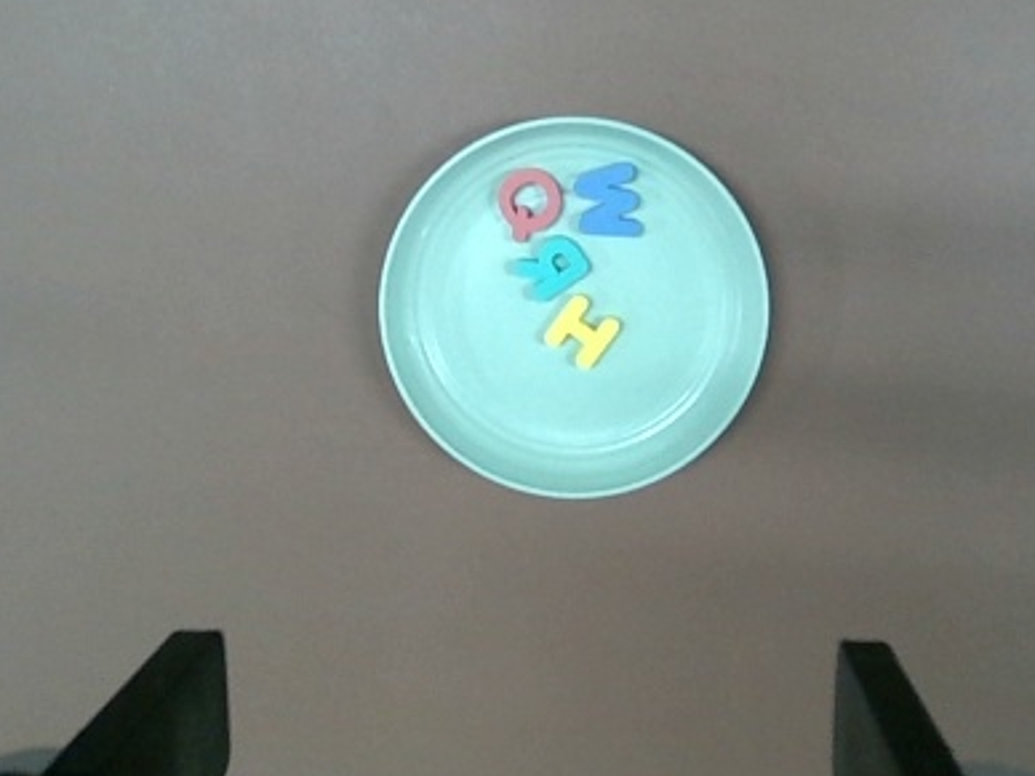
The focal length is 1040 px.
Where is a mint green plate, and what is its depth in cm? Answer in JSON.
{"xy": [556, 425], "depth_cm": 56.4}
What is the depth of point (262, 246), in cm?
55.3
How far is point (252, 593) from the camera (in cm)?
59.1
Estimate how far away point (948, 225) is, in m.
0.548
